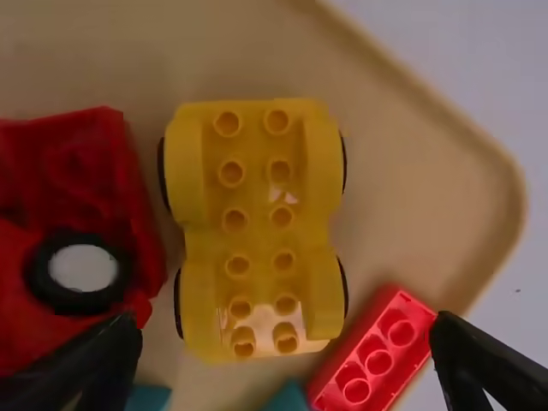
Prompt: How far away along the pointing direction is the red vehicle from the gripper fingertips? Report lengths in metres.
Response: about 0.027 metres

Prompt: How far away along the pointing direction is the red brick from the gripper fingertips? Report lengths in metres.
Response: about 0.032 metres

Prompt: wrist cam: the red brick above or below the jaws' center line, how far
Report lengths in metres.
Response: 0.046 metres down

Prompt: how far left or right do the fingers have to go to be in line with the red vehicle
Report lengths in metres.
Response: 0.068 metres left

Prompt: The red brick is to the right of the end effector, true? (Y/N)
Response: Y

